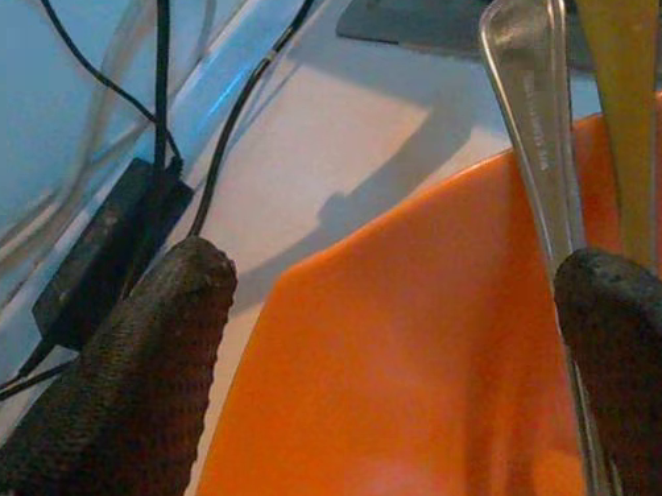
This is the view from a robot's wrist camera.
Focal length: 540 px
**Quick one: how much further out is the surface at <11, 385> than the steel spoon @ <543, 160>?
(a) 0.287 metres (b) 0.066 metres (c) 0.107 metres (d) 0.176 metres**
(a)

